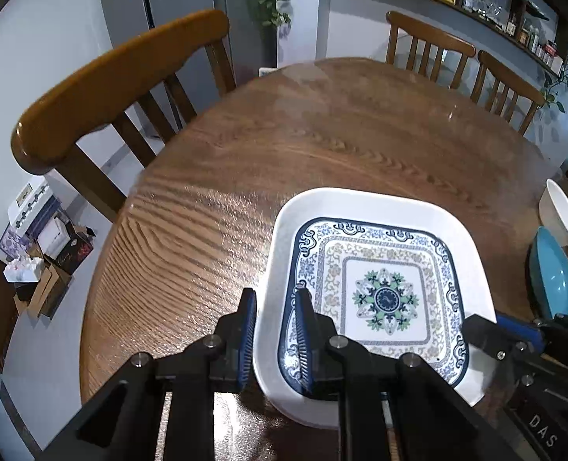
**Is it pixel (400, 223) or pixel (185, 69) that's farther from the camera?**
pixel (185, 69)

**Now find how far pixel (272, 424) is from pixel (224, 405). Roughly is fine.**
approximately 3 centimeters

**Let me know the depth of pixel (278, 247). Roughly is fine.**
approximately 14 centimeters

